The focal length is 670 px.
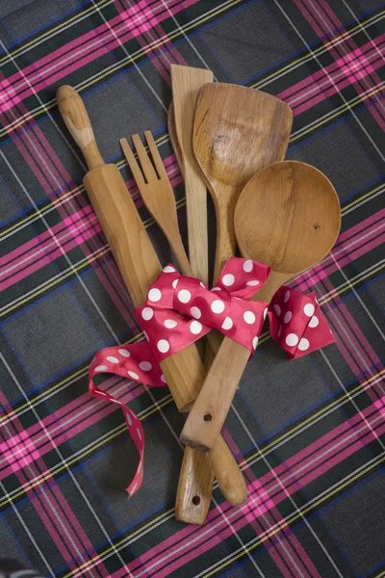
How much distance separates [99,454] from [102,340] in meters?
0.12

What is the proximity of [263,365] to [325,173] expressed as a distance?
0.22m

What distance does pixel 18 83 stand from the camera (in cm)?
73

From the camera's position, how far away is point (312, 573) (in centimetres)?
68

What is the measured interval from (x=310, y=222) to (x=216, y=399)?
0.67ft

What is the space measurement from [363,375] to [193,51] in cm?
40

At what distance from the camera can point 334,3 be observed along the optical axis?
2.51ft

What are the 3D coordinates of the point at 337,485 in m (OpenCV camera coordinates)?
(0.15, 0.20, 0.69)

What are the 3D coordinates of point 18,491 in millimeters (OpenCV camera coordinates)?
(-176, 205, 676)

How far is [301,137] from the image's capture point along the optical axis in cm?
74

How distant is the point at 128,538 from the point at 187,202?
35 centimetres

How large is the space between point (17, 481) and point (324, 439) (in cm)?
32

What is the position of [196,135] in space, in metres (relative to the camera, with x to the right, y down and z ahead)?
(0.00, -0.16, 0.69)

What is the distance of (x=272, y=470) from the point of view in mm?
692

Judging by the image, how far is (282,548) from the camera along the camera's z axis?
683mm

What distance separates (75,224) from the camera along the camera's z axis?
2.33 feet

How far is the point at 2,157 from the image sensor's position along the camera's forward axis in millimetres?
717

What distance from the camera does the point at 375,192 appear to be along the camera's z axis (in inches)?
29.0
